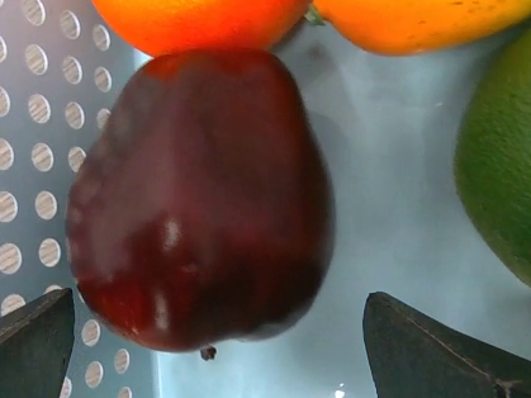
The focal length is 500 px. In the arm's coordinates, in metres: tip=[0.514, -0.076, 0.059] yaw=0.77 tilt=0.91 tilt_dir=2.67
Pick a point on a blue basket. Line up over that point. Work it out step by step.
Blue basket: at (17, 123)
Spot straight below the gripper: (216, 302)
Gap right in the image: about -0.050 m
Gap up in the image: about 0.052 m
Image right, in the arm's axes = (cos(yaw), sin(yaw)) = (cos(0.77), sin(0.77)) = (0.718, 0.696)
Image up, in the arm's axes = (-sin(yaw), cos(yaw)) = (-0.696, 0.718)
Move = gap right * image right + gap up * image up = -0.050 * (0.718, 0.696) + 0.052 * (-0.696, 0.718) = (-0.072, 0.003) m
Goal = tip + move = (0.514, -0.076) + (-0.072, 0.003) = (0.442, -0.073) m
Distance to move = sqrt((-0.072)^2 + 0.003^2) = 0.072 m
Lined up already (within 0.02 m)? 0.072 >= 0.02, so no
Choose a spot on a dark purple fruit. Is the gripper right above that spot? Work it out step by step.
Dark purple fruit: at (199, 199)
Spot straight below the gripper: (216, 302)
Gap right in the image: about 0.010 m (as if seen from straight overhead; perspective puts the point's pixel left of the landing spot)
Gap up in the image: about 0.029 m
Image right, in the arm's axes = (cos(yaw), sin(yaw)) = (cos(0.77), sin(0.77)) = (0.718, 0.696)
Image up, in the arm's axes = (-sin(yaw), cos(yaw)) = (-0.696, 0.718)
Move = gap right * image right + gap up * image up = 0.010 * (0.718, 0.696) + 0.029 * (-0.696, 0.718) = (-0.013, 0.028) m
Goal = tip + move = (0.514, -0.076) + (-0.013, 0.028) = (0.501, -0.048) m
Distance to move = sqrt((-0.013)^2 + 0.028^2) = 0.031 m
Lined up (within 0.02 m)? 0.031 >= 0.02, so no
